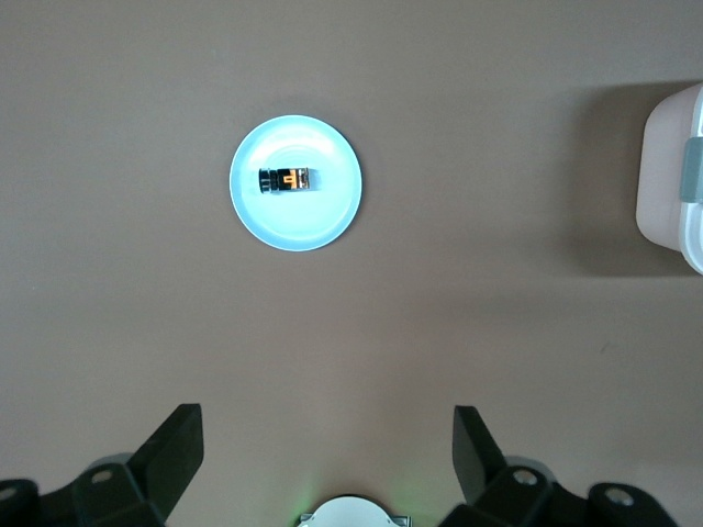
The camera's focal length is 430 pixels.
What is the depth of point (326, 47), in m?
0.562
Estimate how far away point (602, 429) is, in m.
0.651
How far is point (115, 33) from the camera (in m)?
0.576
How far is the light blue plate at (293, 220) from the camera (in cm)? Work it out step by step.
Actual span: about 18.4 cm
Opposite edges: (295, 115), (295, 250)
Span in pixels = 250 - 115 = 135 px
Distance from the camera = focal length * actual span / span in pixels = 430 * 18.4 / 135 = 58.6 cm
